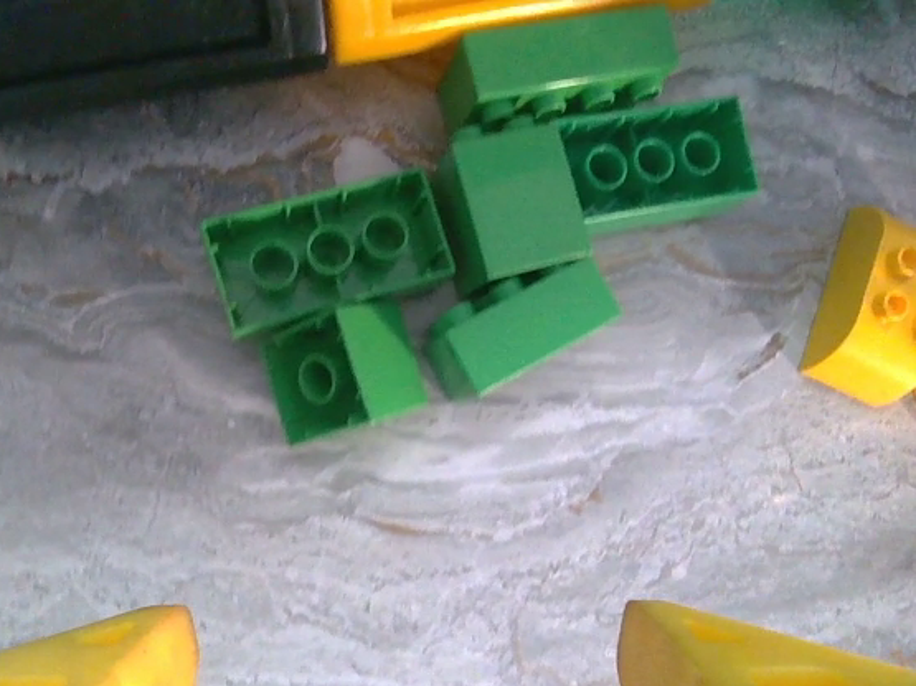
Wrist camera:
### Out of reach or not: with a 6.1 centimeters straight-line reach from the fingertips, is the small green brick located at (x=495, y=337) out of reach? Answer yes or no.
yes

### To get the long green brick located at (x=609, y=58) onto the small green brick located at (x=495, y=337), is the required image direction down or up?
down

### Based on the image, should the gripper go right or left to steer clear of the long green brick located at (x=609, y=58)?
left

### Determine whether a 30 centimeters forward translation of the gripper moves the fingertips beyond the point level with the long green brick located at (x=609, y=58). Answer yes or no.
yes

